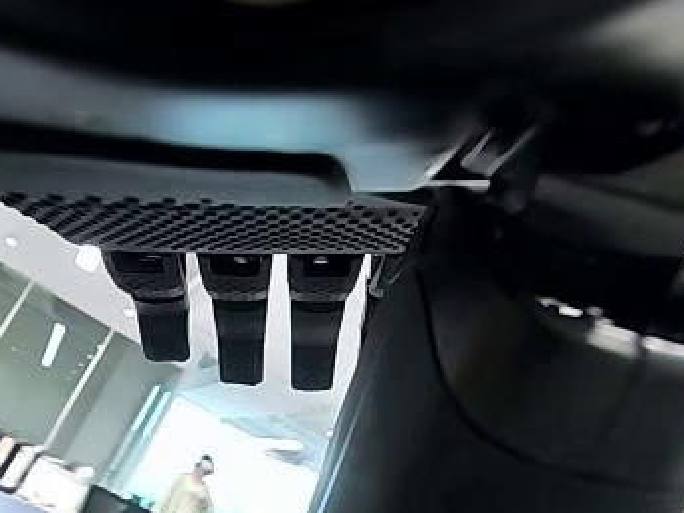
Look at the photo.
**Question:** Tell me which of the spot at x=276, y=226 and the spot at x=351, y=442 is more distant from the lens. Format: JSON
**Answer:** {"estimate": "spot at x=276, y=226"}

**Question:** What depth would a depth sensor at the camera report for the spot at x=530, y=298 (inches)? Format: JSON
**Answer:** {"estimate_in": 2.2}

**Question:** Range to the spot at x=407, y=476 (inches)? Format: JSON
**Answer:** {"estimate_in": 2.3}

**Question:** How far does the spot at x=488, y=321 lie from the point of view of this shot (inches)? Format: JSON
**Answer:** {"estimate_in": 2.2}

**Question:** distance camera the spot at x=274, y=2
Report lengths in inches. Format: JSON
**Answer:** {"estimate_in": 2.0}

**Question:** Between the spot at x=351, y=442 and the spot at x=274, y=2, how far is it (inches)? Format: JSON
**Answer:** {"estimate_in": 1.7}

